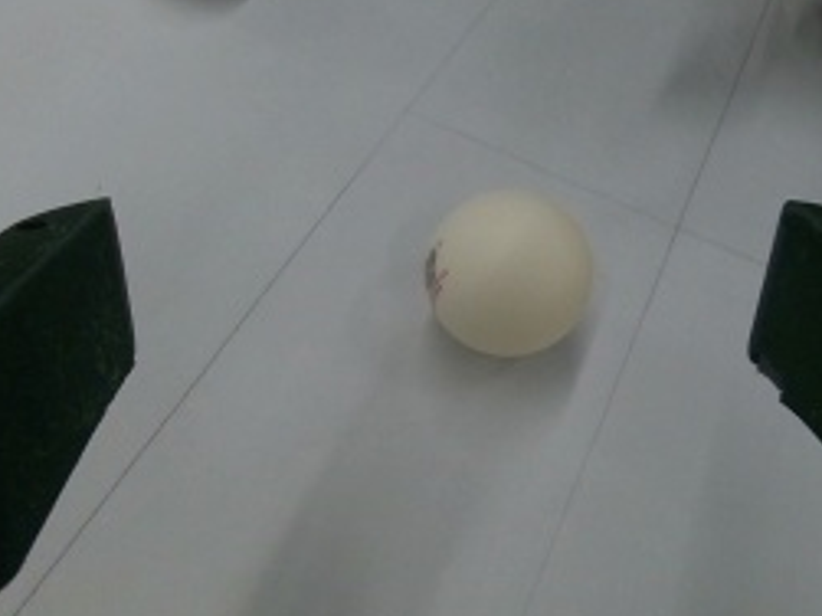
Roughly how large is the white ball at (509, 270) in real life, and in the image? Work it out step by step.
True size ≈ 3.8 cm
Edge pixels: (509, 191), (509, 355)
Apparent size = 355 - 191 = 164 px
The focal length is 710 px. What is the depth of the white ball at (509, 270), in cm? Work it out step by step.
Depth = focal length · true size / apparent size = 710 · 3.8 / 164 = 16.5 cm
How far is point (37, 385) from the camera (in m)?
0.077
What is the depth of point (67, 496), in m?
0.155
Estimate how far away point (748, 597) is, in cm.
15.4
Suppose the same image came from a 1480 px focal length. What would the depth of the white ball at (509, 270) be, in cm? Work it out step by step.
Depth = focal length · true size / apparent size = 1480 · 3.8 / 164 = 34.3 cm
